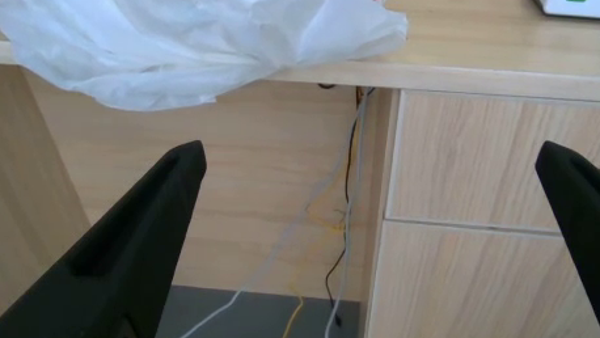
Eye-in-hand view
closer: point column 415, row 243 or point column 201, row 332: Point column 415, row 243.
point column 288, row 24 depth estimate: 21.4 cm.
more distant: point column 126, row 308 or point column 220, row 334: Point column 220, row 334.
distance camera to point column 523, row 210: 36.6 cm.
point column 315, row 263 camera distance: 111.1 cm.
